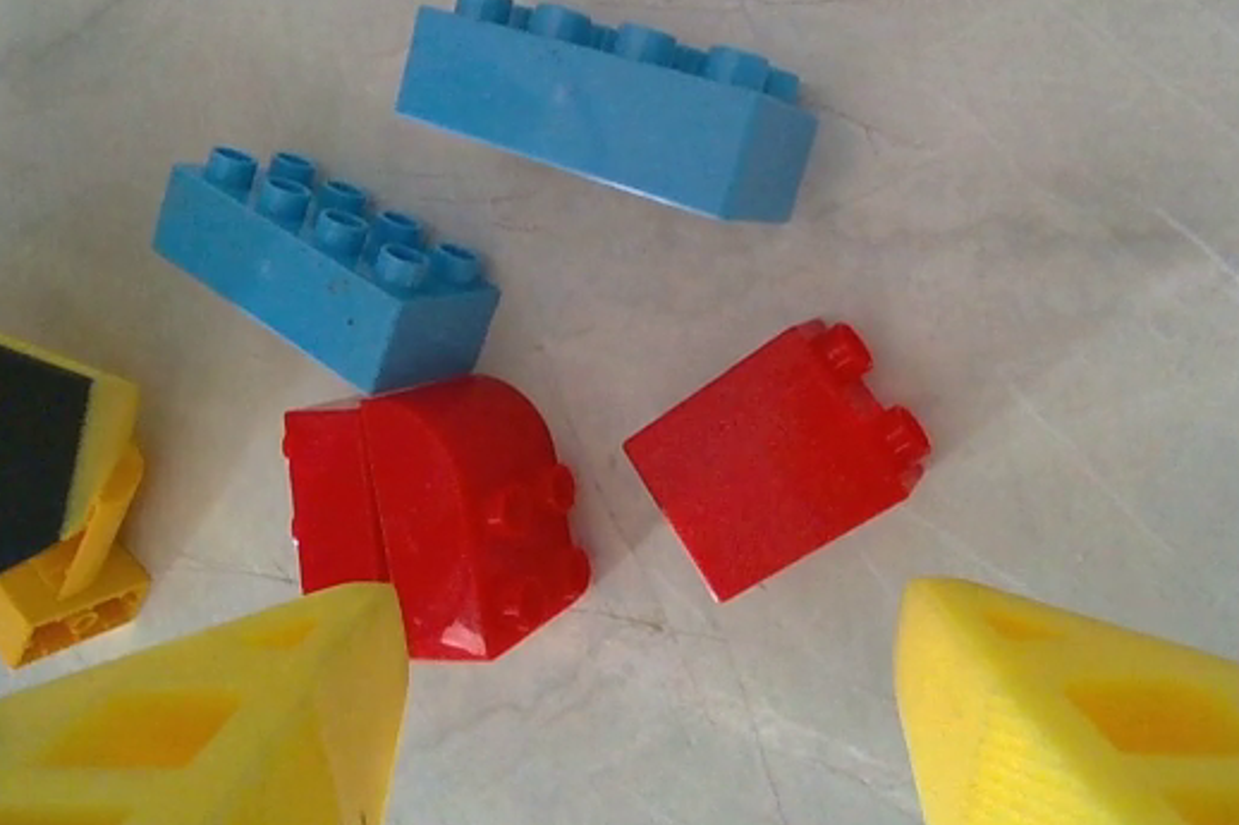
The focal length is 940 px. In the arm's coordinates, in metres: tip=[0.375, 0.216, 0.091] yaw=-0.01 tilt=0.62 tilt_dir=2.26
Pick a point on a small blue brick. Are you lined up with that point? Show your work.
Small blue brick: pixel (391, 309)
Spot straight below the gripper: (808, 495)
Offset right in the image ~ -0.069 m
Offset up in the image ~ 0.030 m
Image right, in the arm's axes = (cos(yaw), sin(yaw)) = (cos(-0.01), sin(-0.01)) = (1.000, -0.010)
Image up, in the arm's axes = (-sin(yaw), cos(yaw)) = (0.010, 1.000)
Move = offset right * image right + offset up * image up = -0.069 * (1.000, -0.010) + 0.030 * (0.010, 1.000) = (-0.069, 0.031) m
New position = tip + move = (0.375, 0.216) + (-0.069, 0.031) = (0.306, 0.247) m
Distance to move = sqrt((-0.069)**2 + 0.031**2) = 0.076 m
Lined up (within 0.02 m)? 0.076 >= 0.02, so no
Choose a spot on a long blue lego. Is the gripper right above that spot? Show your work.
Long blue lego: pixel (704, 130)
Spot straight below the gripper: (808, 495)
Offset right in the image ~ -0.010 m
Offset up in the image ~ 0.056 m
Image right, in the arm's axes = (cos(yaw), sin(yaw)) = (cos(-0.01), sin(-0.01)) = (1.000, -0.010)
Image up, in the arm's axes = (-sin(yaw), cos(yaw)) = (0.010, 1.000)
Move = offset right * image right + offset up * image up = -0.010 * (1.000, -0.010) + 0.056 * (0.010, 1.000) = (-0.009, 0.056) m
New position = tip + move = (0.375, 0.216) + (-0.009, 0.056) = (0.366, 0.272) m
Distance to move = sqrt((-0.009)**2 + 0.056**2) = 0.057 m
Lined up (within 0.02 m)? 0.057 >= 0.02, so no
